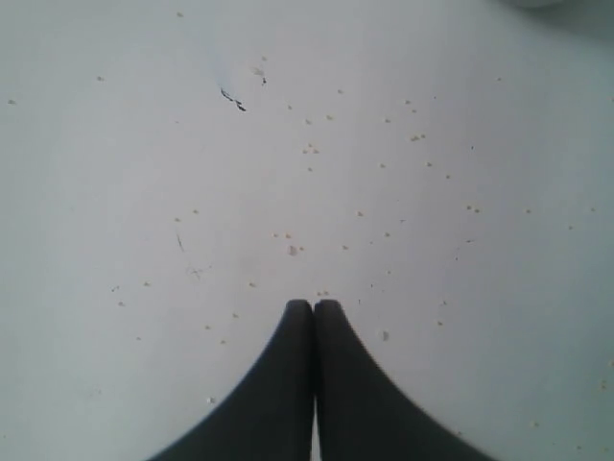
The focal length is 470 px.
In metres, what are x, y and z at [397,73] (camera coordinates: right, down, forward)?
(0.043, -0.064, 0.223)

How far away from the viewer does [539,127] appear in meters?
0.230

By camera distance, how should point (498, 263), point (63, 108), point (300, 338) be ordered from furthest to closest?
1. point (498, 263)
2. point (63, 108)
3. point (300, 338)

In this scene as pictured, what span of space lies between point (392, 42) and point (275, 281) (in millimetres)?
125

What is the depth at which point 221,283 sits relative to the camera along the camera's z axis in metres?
0.219

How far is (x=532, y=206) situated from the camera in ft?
0.760

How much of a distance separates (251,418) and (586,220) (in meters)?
0.222

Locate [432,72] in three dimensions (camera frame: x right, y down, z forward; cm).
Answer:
(6.0, -6.5, 22.5)

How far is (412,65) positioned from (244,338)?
0.150 metres

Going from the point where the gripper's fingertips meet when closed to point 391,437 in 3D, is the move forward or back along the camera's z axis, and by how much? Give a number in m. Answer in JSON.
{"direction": "back", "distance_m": 0.056}

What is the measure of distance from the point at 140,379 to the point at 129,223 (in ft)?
0.235

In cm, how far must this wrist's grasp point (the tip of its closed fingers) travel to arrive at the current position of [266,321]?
10.6

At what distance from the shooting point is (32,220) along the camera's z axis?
21.1 centimetres

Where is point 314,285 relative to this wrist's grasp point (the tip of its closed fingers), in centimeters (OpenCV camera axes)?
(0.2, 0.4, 10.4)

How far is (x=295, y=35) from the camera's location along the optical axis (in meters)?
0.219

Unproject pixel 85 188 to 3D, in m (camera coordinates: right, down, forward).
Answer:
(-0.098, -0.009, 0.213)

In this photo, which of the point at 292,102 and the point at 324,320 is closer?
the point at 324,320

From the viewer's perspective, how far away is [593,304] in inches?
9.30

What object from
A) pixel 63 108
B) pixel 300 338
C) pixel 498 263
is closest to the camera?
pixel 300 338

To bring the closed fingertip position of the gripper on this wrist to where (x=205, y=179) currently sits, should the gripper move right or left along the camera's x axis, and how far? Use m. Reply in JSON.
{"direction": "left", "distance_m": 0.048}

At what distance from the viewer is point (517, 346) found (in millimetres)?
233

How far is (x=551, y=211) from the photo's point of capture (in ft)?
0.763

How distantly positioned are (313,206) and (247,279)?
0.150ft

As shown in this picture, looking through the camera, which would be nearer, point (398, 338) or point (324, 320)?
point (324, 320)

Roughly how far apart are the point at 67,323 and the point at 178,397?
0.197 ft

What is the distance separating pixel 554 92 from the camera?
0.755 ft

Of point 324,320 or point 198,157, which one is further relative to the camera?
point 198,157
